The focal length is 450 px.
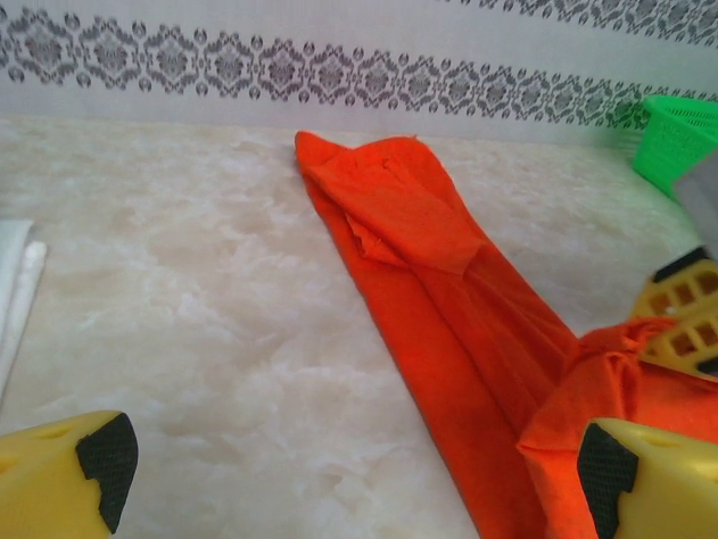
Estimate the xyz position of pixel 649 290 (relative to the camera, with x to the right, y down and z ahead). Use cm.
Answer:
(14.1, 1.0, 21.8)

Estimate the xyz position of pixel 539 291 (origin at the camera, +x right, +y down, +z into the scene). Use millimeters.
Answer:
(169, 21, 419)

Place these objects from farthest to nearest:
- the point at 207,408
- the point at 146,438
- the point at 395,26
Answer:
1. the point at 395,26
2. the point at 207,408
3. the point at 146,438

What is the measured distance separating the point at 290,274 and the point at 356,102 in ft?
0.99

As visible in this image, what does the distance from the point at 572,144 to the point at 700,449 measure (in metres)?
0.75

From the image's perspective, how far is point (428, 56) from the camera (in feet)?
1.84

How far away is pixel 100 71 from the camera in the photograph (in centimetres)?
46.7

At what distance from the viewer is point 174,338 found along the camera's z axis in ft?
0.99

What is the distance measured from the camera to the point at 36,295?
30.4 cm

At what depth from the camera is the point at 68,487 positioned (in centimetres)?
7.4

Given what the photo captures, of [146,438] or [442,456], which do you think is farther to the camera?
[442,456]

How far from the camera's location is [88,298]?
0.31m

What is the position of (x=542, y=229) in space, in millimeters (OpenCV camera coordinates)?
(206, -45, 504)

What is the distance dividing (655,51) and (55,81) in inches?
30.80

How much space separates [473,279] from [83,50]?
1.478 feet

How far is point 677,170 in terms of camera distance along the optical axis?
2.020 feet

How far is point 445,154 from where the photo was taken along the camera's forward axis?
601mm

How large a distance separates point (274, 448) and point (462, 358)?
14.9 cm

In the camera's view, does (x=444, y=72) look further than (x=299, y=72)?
Yes

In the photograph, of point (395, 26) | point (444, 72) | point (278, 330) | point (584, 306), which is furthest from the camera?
point (444, 72)

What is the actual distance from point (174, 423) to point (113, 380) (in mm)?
50

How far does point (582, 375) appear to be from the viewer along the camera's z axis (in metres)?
0.20

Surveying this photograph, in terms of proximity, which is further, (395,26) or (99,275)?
(395,26)
